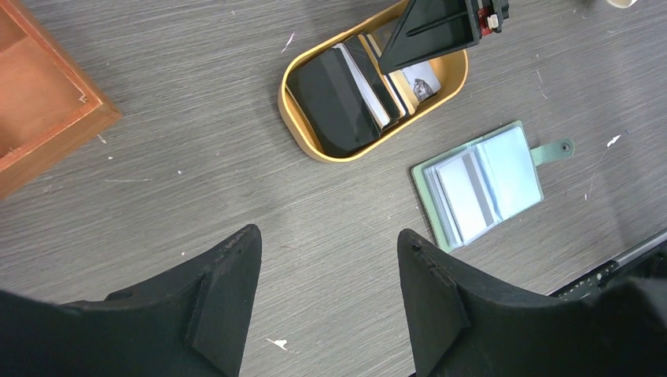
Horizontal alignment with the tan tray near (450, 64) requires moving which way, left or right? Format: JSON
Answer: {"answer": "right"}
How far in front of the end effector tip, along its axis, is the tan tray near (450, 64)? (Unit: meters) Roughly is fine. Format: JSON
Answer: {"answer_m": 0.24}
